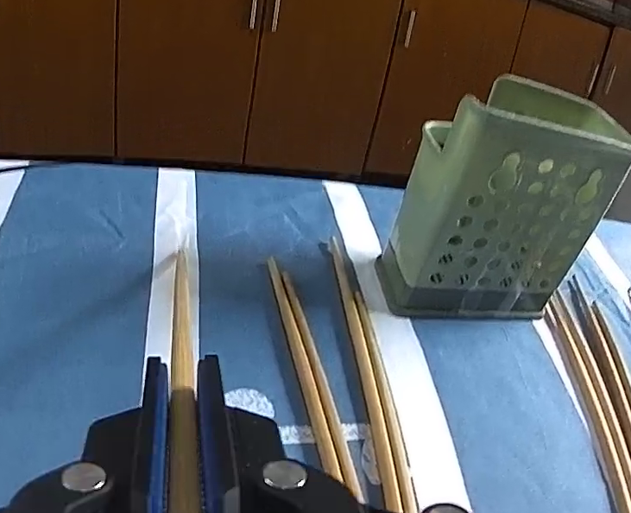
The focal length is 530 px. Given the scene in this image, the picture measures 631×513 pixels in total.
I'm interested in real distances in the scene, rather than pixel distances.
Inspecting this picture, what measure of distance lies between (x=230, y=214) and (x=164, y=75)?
112.1 cm

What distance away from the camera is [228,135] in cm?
150.1

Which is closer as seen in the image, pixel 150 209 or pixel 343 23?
pixel 150 209

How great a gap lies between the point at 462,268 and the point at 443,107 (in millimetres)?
1385

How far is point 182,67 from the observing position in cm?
133.9

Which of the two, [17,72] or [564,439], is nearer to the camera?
[564,439]

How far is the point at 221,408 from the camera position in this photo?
9.9cm

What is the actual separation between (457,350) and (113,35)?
49.71 inches

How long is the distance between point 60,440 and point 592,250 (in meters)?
0.478

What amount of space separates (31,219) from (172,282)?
0.112 metres

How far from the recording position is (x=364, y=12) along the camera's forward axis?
1.346 meters

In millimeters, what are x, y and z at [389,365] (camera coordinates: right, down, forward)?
(45, 62, 302)

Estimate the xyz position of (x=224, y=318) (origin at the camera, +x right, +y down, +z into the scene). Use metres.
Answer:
(-0.051, 0.035, 0.299)

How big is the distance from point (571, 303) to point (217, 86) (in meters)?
1.219

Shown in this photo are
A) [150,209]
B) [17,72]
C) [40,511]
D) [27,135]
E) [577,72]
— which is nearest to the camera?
[40,511]

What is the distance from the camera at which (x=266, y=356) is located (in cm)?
28.5

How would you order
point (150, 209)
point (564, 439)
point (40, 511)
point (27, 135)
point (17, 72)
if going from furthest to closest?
point (27, 135)
point (17, 72)
point (150, 209)
point (564, 439)
point (40, 511)

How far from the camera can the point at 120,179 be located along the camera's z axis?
379mm

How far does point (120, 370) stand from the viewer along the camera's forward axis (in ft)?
0.826

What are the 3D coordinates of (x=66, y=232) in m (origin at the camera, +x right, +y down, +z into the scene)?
(-0.162, -0.015, 0.319)

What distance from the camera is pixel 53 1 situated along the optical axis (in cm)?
112.9

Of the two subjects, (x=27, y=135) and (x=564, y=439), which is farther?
(x=27, y=135)

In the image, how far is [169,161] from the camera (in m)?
1.528
